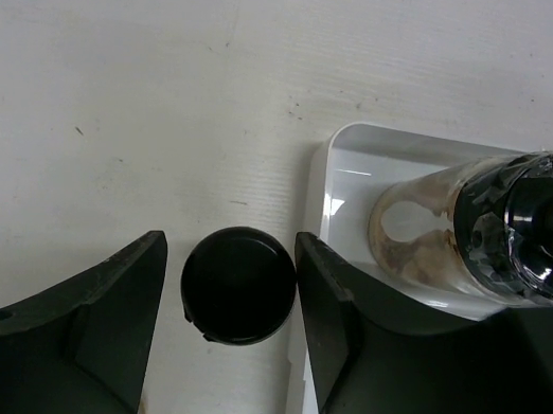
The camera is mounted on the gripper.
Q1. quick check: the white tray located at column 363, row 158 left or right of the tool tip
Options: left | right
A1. right

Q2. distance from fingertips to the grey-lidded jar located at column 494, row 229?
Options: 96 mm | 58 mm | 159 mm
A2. 96 mm

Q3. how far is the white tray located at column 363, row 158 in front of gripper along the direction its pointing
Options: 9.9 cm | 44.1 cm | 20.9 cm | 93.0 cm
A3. 9.9 cm

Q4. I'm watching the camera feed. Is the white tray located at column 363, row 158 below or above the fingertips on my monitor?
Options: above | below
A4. above

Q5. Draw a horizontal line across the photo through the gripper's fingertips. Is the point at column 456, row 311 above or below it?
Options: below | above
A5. below

